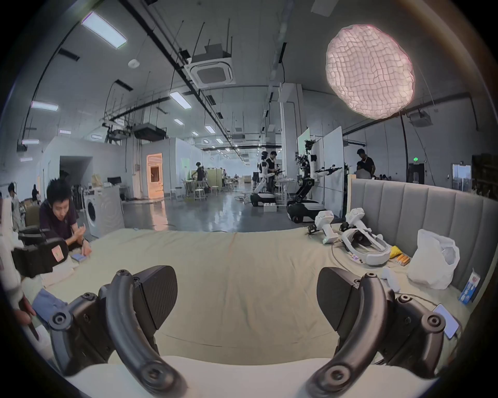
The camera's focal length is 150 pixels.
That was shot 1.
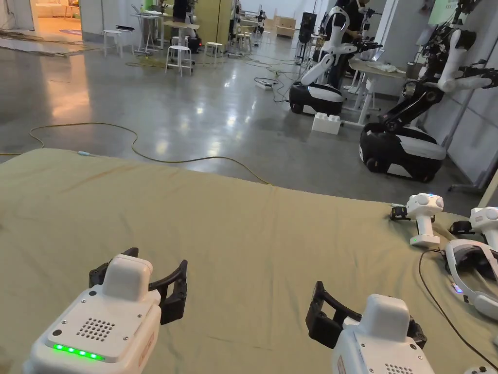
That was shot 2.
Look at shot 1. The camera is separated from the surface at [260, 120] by 6.96 m.
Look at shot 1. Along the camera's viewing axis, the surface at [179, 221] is 3.00 m out.
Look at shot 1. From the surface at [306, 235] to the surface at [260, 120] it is 7.46 m.
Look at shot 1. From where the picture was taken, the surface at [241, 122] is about 7.10 m away.
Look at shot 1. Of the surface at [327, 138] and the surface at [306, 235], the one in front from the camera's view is the surface at [306, 235].
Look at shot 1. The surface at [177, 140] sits 6.25 m from the camera.
